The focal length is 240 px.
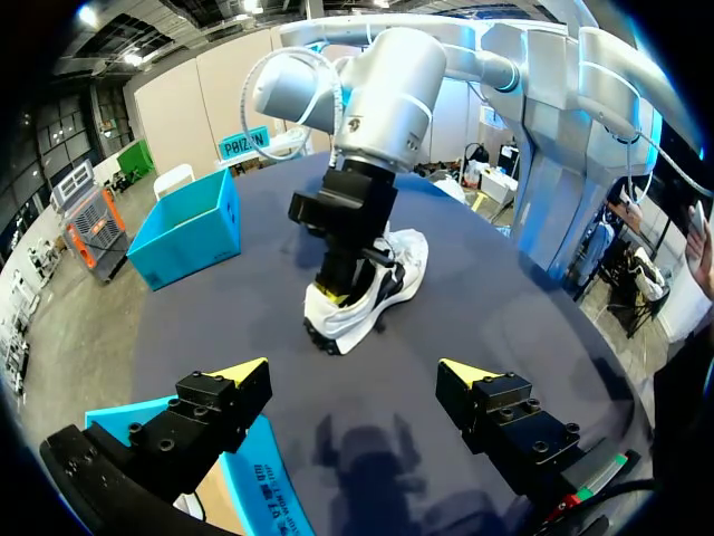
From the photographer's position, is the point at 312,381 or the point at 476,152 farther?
the point at 476,152

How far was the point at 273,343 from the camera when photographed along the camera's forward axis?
1.228ft

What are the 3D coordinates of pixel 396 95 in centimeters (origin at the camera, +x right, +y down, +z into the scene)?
(4.2, -18.0, 18.6)

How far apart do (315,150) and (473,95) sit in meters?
2.120

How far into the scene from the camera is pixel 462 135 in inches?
96.01

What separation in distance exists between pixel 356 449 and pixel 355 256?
0.253 meters

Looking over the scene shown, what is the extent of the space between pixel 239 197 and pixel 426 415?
91.5cm

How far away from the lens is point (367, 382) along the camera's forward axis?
31.8cm

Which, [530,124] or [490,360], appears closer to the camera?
[490,360]

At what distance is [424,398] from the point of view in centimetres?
29.2

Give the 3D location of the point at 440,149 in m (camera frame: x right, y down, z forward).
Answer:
(1.058, -1.548, 2.511)

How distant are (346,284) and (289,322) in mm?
172

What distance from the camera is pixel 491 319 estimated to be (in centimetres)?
36.7

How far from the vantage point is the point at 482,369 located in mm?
309

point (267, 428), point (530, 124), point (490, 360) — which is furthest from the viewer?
point (530, 124)

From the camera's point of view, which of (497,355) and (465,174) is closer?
(497,355)

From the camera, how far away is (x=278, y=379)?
0.328 m

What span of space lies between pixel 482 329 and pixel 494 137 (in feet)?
9.970

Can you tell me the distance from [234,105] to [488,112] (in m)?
2.961

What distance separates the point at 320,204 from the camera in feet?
0.673

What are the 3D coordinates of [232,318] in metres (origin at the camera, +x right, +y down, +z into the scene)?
(-0.240, 0.089, 0.413)

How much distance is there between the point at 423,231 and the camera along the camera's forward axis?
21.86 inches

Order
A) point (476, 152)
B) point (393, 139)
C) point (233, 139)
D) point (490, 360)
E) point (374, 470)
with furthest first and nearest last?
point (476, 152), point (233, 139), point (490, 360), point (374, 470), point (393, 139)
